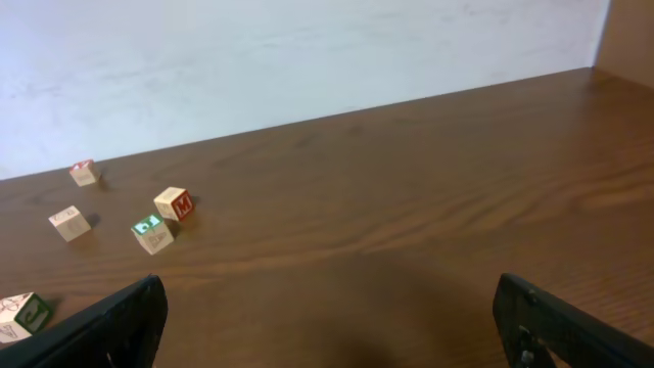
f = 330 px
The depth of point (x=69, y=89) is 54 cm.
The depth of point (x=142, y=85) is 55 cm.
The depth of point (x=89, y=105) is 56 cm.
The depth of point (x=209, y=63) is 54 cm.
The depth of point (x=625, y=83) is 54 cm.
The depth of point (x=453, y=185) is 39 cm.
